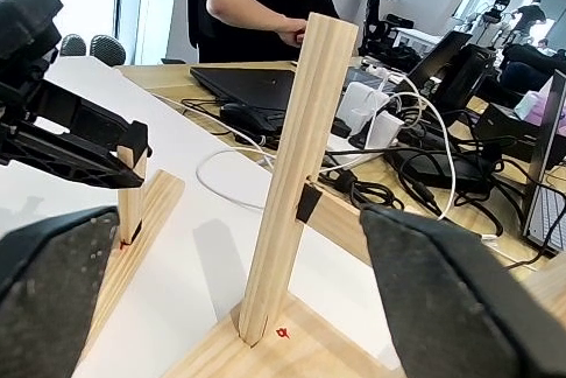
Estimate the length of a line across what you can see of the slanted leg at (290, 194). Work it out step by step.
Real size ≈ 21.1 cm
Endpoints: (253, 344), (334, 19)
Size in pixels = √((334 - 253)² + (344 - 19)²) = 335 px
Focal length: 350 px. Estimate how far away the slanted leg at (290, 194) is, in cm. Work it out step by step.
Depth = focal length × real size / size in pixels = 350 × 21.1 / 335 = 22.0 cm
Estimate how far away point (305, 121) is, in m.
0.204
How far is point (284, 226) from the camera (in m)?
0.224
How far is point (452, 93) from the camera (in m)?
0.969
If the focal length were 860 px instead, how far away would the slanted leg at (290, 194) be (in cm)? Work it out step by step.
Depth = focal length × real size / size in pixels = 860 × 21.1 / 335 = 54.2 cm
